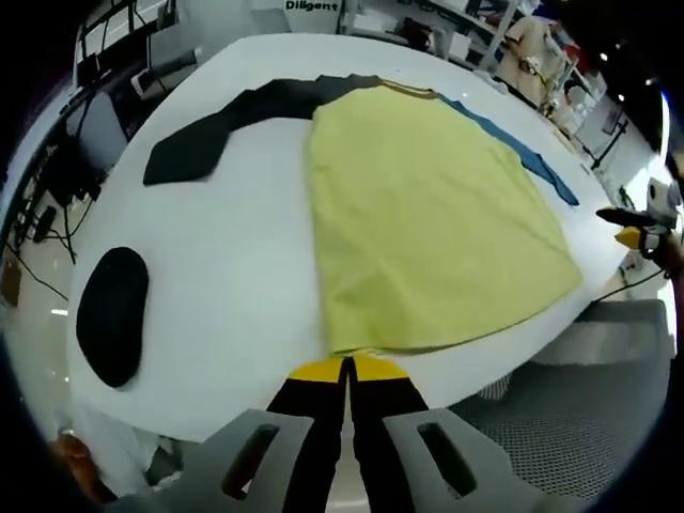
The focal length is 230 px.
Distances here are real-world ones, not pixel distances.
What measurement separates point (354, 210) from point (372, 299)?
0.071 m

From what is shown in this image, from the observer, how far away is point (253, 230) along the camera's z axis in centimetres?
15.3

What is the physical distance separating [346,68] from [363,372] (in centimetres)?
50.8

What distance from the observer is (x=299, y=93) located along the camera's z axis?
0.226 meters

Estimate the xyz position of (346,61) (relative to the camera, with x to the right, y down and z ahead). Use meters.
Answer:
(0.000, -0.454, 0.384)

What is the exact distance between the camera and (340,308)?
0.453 feet

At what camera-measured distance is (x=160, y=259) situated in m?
0.129

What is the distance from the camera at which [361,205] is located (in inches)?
6.92

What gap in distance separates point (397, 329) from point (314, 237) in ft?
0.275

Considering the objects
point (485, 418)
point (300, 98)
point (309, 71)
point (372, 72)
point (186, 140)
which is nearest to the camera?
point (485, 418)

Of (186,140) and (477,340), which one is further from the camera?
(186,140)

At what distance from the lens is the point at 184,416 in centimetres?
8.7

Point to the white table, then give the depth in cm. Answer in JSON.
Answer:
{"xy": [224, 267], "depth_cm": 13.7}

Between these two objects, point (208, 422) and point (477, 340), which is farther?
point (477, 340)

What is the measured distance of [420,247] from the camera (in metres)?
0.168

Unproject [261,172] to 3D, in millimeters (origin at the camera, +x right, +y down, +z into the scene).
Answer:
(-75, -73, 179)

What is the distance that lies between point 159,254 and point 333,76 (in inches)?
15.39

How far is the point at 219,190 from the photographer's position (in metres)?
0.164
